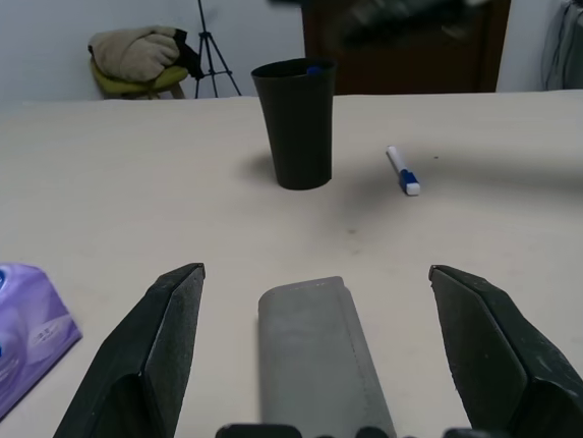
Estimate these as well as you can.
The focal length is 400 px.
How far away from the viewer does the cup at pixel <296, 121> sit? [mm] Roughly 373 millimetres.
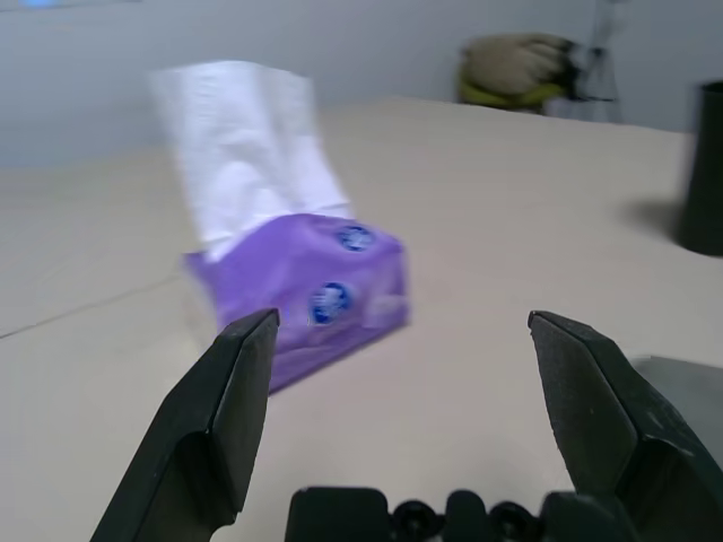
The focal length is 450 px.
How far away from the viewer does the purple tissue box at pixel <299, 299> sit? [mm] Roughly 241 millimetres.
